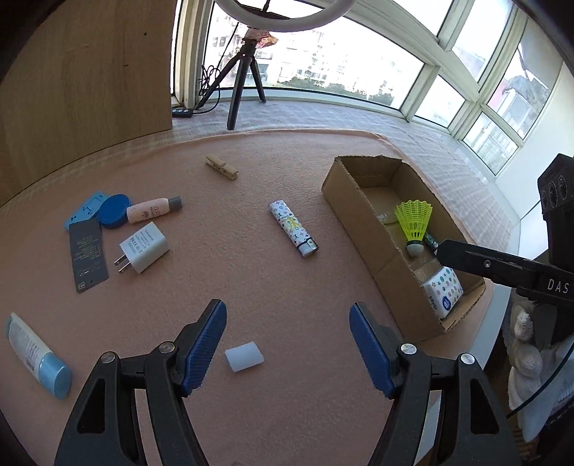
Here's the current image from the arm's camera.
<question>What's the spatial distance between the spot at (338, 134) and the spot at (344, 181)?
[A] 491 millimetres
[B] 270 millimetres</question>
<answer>[B] 270 millimetres</answer>
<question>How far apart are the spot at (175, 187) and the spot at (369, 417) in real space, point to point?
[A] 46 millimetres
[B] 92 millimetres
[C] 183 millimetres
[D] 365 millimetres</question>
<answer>[D] 365 millimetres</answer>
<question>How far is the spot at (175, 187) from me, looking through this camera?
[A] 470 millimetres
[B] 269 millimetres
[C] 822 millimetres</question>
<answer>[B] 269 millimetres</answer>
